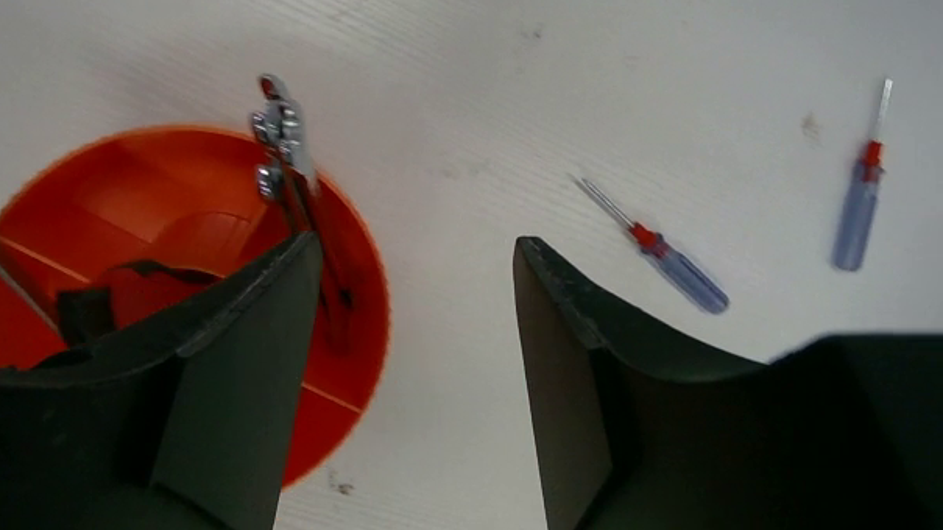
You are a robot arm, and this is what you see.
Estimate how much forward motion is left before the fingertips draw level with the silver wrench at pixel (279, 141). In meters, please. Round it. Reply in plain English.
The silver wrench at pixel (279, 141) is 0.05 metres ahead.
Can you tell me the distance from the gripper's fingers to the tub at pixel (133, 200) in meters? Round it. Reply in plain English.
About 0.18 metres straight-line.
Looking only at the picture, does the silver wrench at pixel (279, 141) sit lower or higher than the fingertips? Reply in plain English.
The silver wrench at pixel (279, 141) is higher in the picture.
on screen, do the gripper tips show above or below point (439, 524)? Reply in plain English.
The gripper tips appear above point (439, 524) in the photo.
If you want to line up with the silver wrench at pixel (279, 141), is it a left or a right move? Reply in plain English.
The answer is left.
